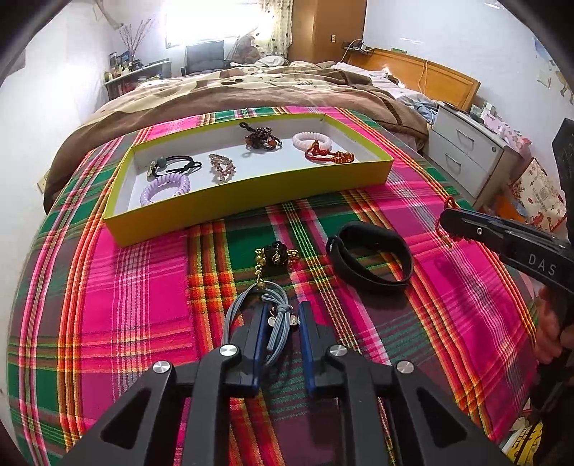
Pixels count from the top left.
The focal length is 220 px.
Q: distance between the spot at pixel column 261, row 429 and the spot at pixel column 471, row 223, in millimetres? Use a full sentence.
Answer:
A string stretched from the spot at pixel column 261, row 429 to the spot at pixel column 471, row 223 would measure 187 millimetres.
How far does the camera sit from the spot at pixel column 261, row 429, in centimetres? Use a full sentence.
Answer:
The spot at pixel column 261, row 429 sits 8.5 centimetres from the camera.
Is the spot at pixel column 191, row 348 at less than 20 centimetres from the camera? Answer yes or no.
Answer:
Yes.
